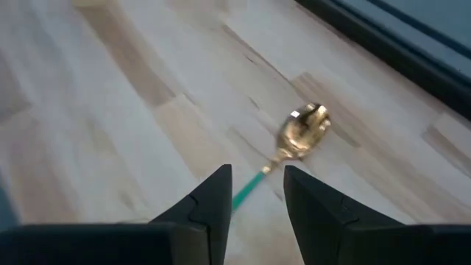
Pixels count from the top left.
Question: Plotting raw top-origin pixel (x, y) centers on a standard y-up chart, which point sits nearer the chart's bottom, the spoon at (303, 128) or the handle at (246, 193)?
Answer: The spoon.

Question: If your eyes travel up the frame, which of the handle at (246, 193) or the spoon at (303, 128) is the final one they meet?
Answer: The spoon.

